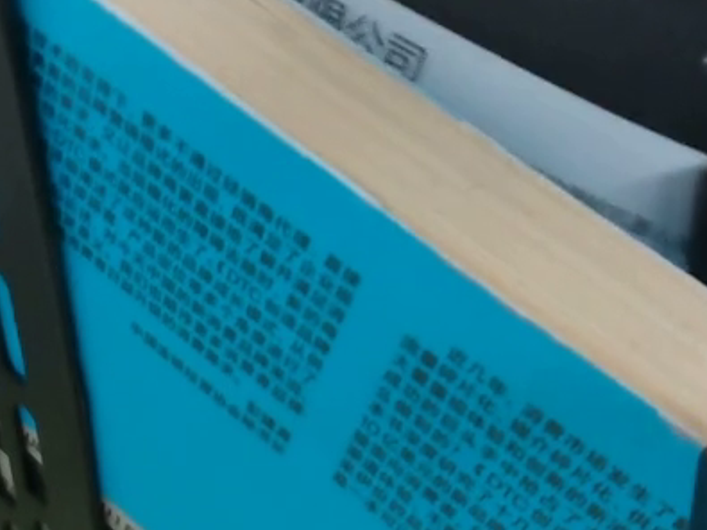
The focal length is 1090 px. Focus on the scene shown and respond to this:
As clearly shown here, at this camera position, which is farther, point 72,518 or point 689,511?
point 72,518

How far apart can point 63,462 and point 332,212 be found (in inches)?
4.18

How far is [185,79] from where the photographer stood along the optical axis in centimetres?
14.5

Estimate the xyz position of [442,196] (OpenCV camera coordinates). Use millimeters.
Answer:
(12, -9, 140)

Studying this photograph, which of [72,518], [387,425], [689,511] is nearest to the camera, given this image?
[689,511]

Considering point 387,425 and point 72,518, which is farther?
point 72,518

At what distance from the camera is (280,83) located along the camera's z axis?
146 millimetres

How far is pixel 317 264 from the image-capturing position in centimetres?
14.8

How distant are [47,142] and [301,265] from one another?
0.050 m

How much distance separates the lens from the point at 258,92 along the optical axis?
0.472ft

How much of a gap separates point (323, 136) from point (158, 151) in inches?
1.11

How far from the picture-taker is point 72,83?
160mm

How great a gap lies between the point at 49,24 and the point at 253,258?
45 millimetres

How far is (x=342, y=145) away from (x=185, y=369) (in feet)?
0.188

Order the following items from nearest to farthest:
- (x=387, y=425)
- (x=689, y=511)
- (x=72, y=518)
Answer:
1. (x=689, y=511)
2. (x=387, y=425)
3. (x=72, y=518)

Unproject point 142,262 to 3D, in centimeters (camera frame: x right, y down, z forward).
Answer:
(-3.3, 0.0, 17.2)

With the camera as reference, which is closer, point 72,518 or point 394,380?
point 394,380

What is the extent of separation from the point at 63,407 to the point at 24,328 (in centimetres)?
1.7

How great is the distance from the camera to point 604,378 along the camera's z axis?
0.128m

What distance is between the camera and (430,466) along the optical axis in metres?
0.154

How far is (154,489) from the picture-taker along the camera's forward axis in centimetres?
20.7

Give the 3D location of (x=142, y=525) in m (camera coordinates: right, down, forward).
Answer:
(-0.042, 0.052, 0.218)

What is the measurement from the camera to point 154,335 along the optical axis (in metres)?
0.180
